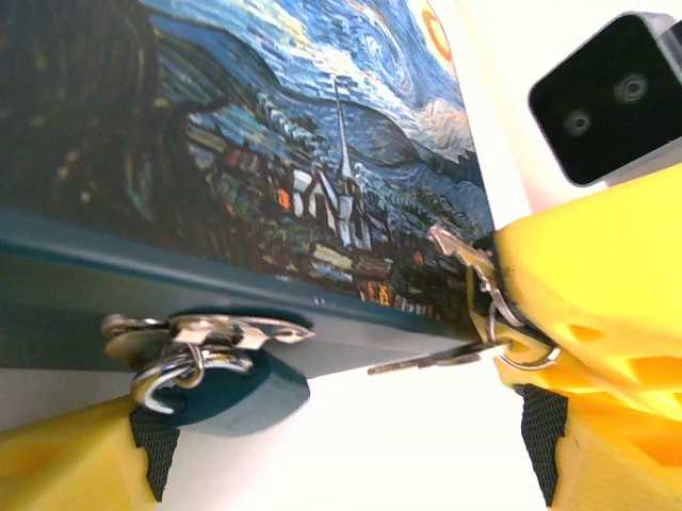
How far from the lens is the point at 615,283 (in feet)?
0.200

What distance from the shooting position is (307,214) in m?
0.061

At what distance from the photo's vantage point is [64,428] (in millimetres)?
73

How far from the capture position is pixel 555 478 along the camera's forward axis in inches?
3.20

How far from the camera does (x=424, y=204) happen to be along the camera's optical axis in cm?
8.9

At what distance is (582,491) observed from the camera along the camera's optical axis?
0.238 feet

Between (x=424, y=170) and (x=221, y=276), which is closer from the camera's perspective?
(x=221, y=276)

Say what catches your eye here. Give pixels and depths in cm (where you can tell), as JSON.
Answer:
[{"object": "teal padlock", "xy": [229, 395], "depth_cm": 7.4}, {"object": "key", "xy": [427, 361]}, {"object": "starry-night box", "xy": [268, 137], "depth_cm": 5.9}]

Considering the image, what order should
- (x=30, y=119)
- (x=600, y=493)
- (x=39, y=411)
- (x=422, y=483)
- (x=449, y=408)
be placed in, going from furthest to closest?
(x=449, y=408), (x=422, y=483), (x=39, y=411), (x=600, y=493), (x=30, y=119)

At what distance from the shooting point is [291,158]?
62 mm

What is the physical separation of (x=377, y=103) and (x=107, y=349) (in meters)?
0.068

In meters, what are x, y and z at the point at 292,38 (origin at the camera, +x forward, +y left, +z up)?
(0.071, 0.008, 0.037)

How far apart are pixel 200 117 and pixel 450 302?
0.188ft

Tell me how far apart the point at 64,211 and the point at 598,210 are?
7.1 centimetres

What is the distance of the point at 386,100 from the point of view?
0.298 feet

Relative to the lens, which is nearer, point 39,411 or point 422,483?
point 39,411

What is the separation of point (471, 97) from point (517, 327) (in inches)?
17.80

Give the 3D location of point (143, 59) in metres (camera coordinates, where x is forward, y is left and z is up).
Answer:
(0.047, 0.022, 0.022)
